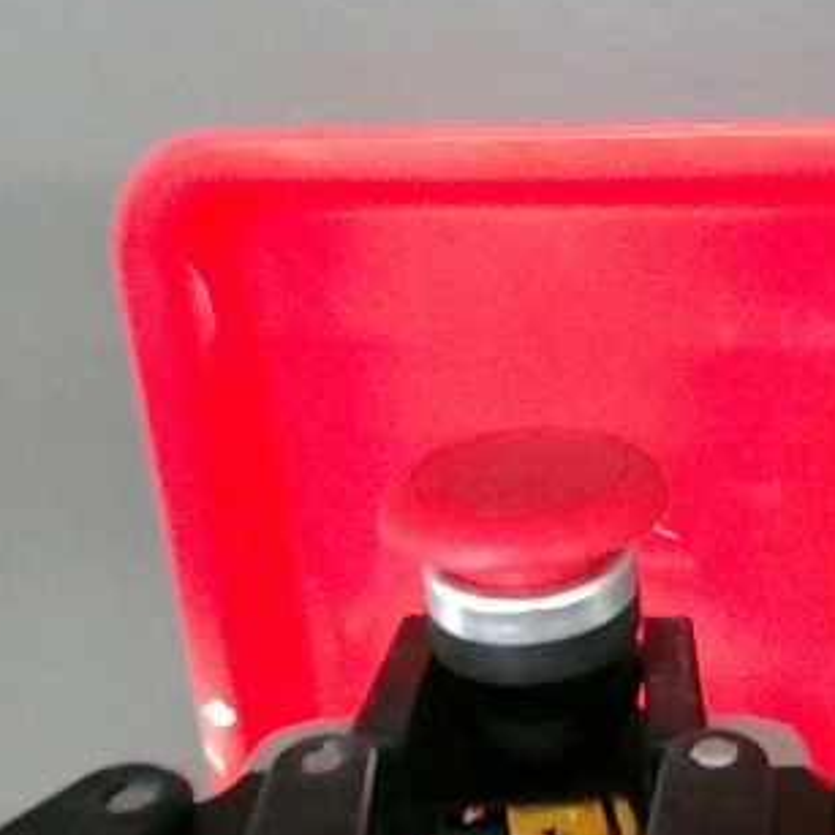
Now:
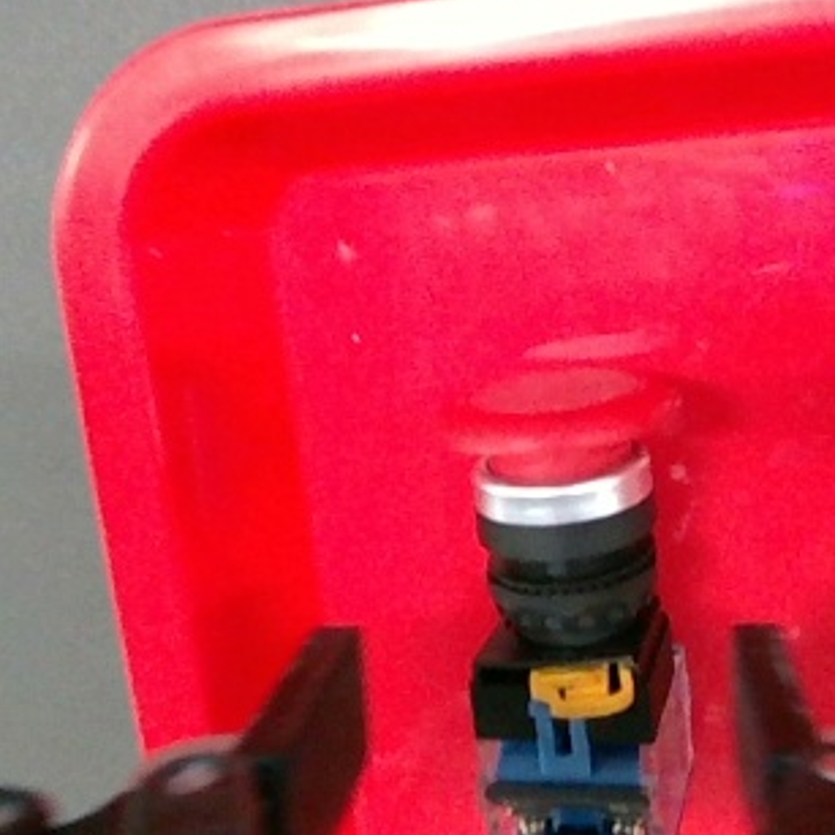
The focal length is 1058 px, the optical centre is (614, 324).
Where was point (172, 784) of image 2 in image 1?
on the gripper
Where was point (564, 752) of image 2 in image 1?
moved
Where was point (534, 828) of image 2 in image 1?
moved
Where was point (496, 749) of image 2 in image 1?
moved
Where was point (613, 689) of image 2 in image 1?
moved
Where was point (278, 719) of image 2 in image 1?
on the gripper
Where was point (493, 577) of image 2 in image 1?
moved
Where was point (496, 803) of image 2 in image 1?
moved
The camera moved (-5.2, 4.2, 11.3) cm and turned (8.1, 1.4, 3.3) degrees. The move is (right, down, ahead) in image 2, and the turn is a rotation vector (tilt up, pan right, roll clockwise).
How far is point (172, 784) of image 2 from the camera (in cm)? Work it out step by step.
Same point in image 1: it moves with the camera, so can't triangulate
Estimated depth ≈ 11.3 cm
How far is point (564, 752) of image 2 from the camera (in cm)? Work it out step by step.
Same point in image 1: it moved, so can't triangulate
Estimated depth ≈ 16.8 cm
